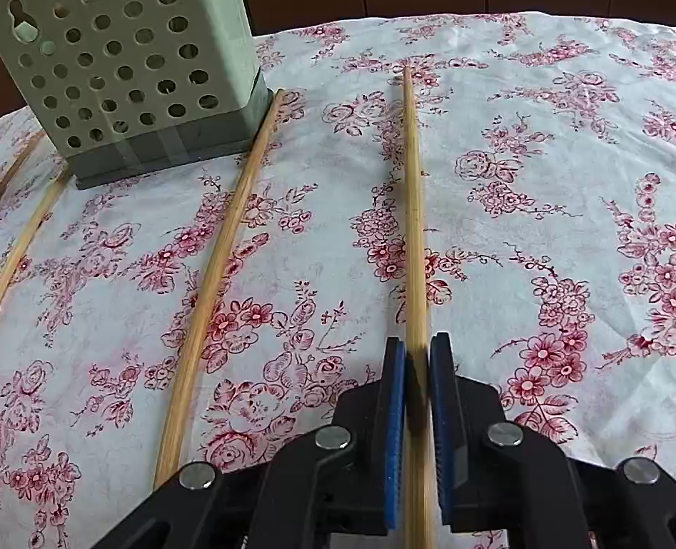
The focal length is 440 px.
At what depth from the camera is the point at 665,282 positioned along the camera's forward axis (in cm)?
12.6

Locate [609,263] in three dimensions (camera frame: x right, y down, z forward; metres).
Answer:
(0.097, -0.003, 0.137)

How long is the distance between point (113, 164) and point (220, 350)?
0.147 metres

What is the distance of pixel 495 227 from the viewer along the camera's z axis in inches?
6.25

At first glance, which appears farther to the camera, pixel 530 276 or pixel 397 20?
pixel 397 20

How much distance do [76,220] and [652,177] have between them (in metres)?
0.299

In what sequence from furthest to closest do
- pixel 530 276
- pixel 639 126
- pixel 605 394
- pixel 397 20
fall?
pixel 397 20 → pixel 639 126 → pixel 530 276 → pixel 605 394

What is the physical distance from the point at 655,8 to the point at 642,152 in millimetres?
1451

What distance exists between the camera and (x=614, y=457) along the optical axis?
9.9 centimetres

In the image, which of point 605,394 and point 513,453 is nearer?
point 513,453

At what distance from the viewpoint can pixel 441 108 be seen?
0.694ft

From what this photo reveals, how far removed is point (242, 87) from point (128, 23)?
6.7cm

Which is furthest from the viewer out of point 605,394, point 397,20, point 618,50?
point 397,20

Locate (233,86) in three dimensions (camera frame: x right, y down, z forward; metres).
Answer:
(-0.053, -0.088, 0.194)

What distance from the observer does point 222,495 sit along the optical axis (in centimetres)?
7.2

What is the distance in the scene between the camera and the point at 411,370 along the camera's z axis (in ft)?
0.417

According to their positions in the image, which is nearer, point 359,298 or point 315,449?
point 315,449

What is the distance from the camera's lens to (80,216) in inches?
8.72

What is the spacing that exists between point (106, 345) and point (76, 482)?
0.058 meters

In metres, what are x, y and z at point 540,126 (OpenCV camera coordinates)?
(0.098, -0.073, 0.191)

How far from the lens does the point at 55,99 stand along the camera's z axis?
7.48 inches

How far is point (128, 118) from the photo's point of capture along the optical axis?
0.670 feet

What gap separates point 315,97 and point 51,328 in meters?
0.188
